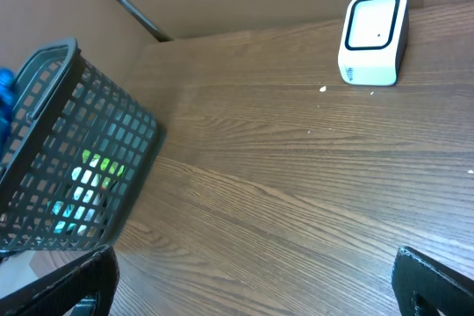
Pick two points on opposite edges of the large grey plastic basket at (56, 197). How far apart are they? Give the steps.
Actual size ~ 36.1 cm
Edge pixels: (28, 248), (104, 74)
Apparent size = sqrt((104 - 28)**2 + (248 - 74)**2) = 190 px
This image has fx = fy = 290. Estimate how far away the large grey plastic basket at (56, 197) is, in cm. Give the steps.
Depth = focal length * actual size / apparent size = 290 * 36.1 / 190 = 55.1 cm
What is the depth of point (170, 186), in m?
0.65
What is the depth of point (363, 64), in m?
0.45
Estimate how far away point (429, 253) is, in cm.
34.7
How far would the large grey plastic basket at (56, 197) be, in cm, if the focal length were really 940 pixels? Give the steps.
Depth = focal length * actual size / apparent size = 940 * 36.1 / 190 = 178.6 cm
